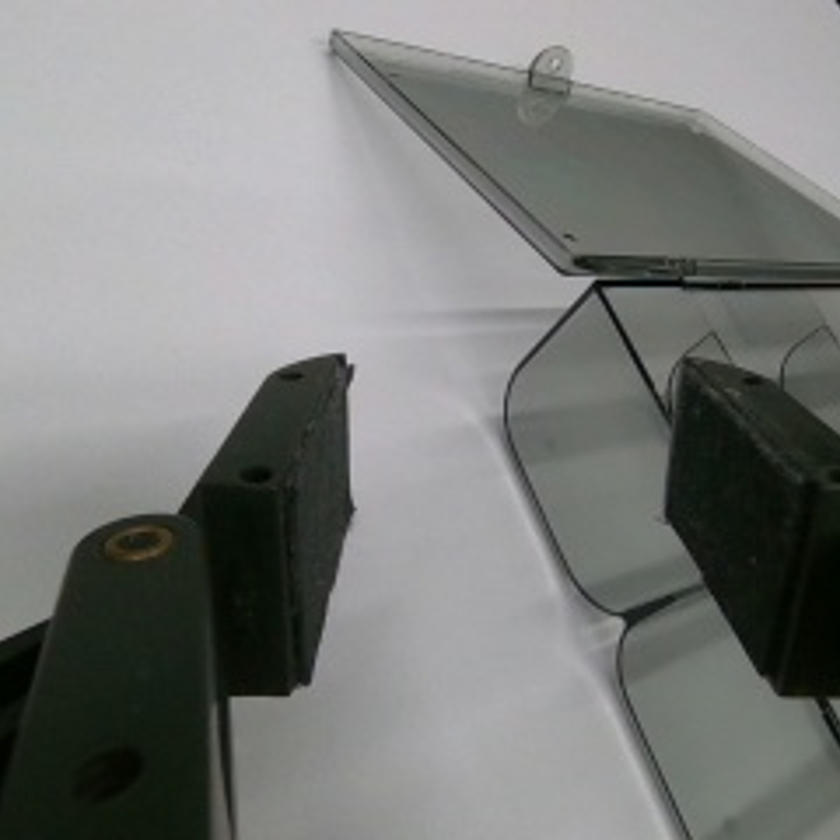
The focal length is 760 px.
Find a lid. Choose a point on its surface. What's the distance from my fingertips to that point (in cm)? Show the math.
Where the fingertips would meet: pixel (529, 434), depth ≈ 11.2 cm
Lid: pixel (628, 183), depth ≈ 22.3 cm
Ahead = object depth − fingertip depth = 22.3 − 11.2 = 11.1 cm
Right of the fingertips ≈ 3.9 cm
Down from the fingertips ≈ -7.1 cm
Total distance = √(ahead² + right² + down²) = √(11.1² + 3.9² + (-7.1)²) = 13.7 cm
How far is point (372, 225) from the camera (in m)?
0.197
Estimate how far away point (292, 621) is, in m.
0.071
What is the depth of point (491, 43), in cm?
27.8
